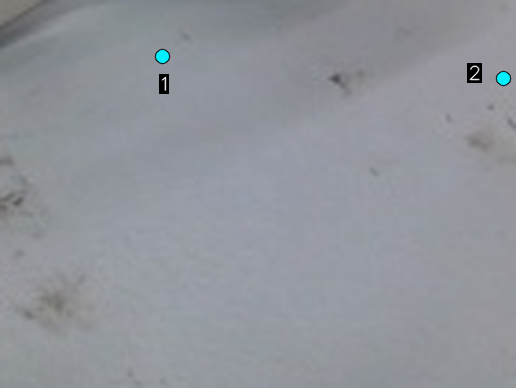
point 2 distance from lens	280 mm
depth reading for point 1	272 mm
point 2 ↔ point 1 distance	119 mm
